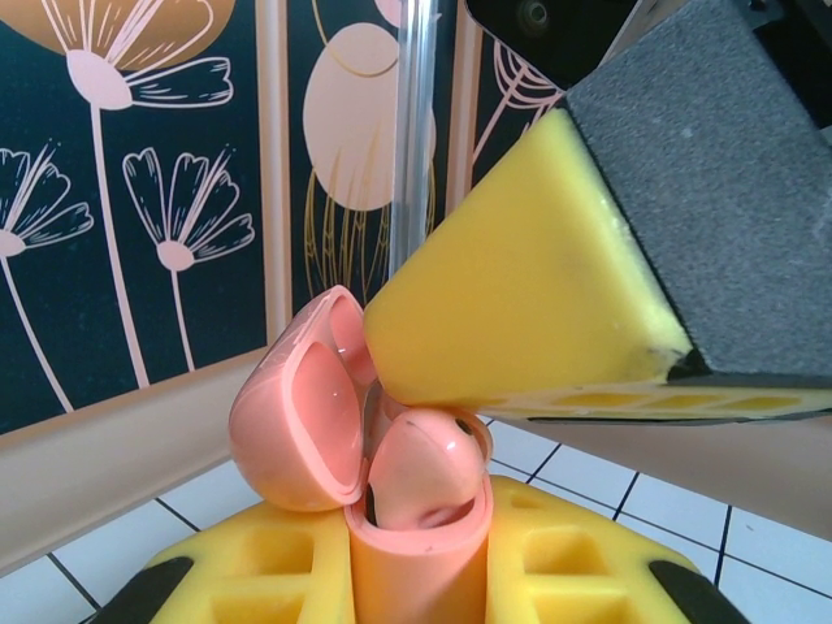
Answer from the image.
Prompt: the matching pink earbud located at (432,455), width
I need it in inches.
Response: 0.6 in

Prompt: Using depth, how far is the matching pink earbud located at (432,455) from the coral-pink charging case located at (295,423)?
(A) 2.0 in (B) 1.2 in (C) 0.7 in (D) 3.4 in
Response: C

